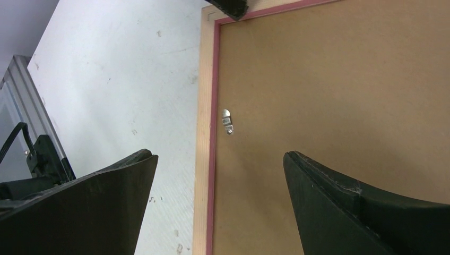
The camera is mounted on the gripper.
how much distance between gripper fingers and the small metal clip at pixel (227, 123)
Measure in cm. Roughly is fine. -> Something like 7 centimeters.
